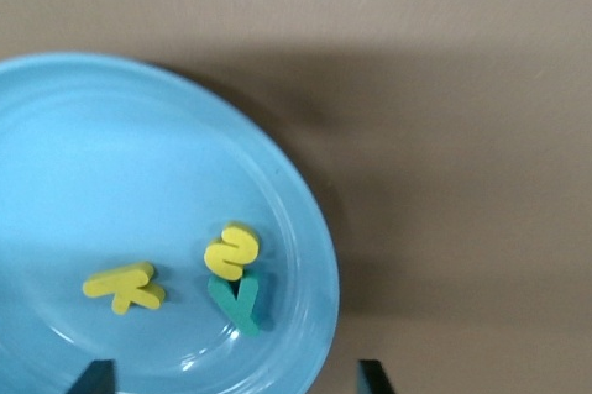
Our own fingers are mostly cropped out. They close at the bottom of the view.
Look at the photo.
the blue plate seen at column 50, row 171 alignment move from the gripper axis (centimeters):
8.2 left, 6.9 up
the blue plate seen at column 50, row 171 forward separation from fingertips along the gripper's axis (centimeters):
4.4
